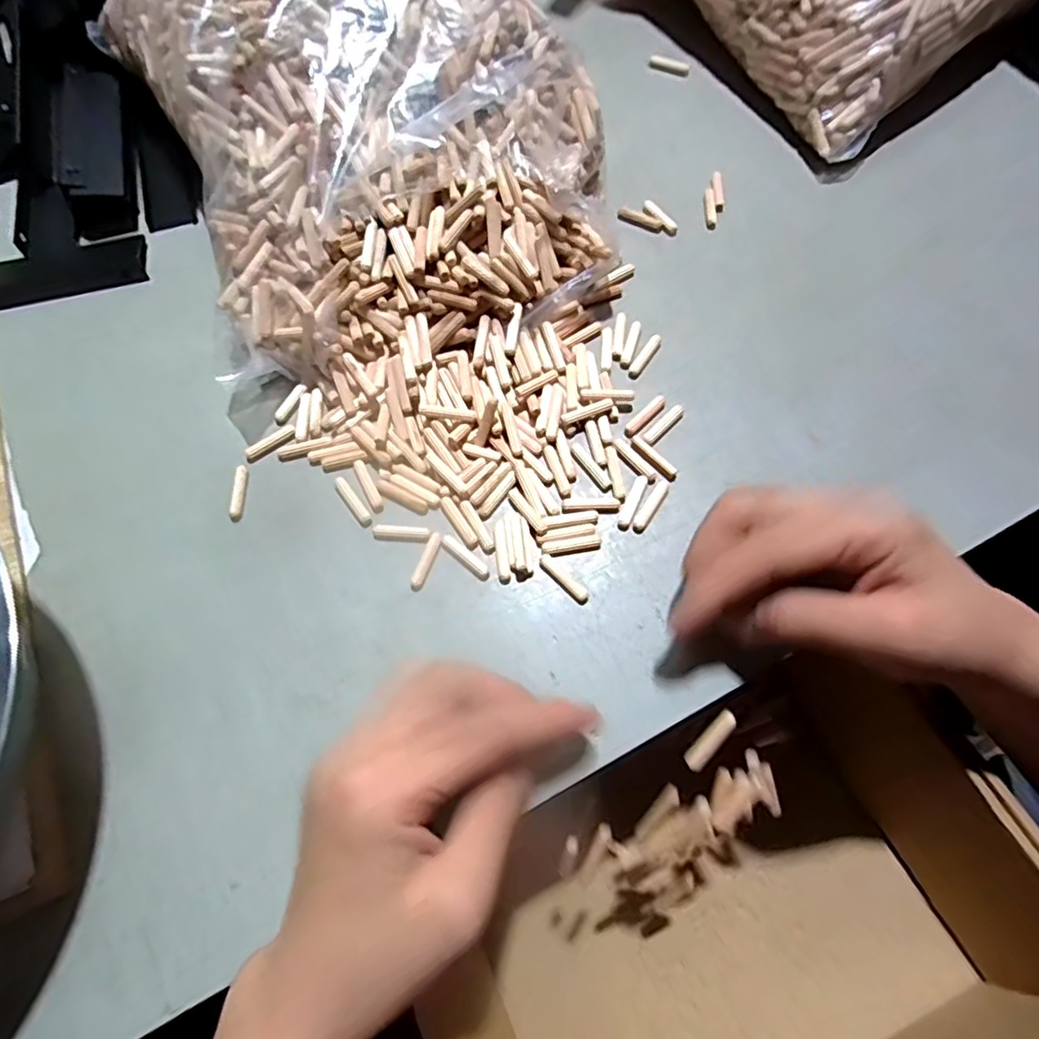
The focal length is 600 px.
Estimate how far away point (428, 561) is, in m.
0.295
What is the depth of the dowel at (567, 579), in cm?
29.3
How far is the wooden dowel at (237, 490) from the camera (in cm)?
31.2
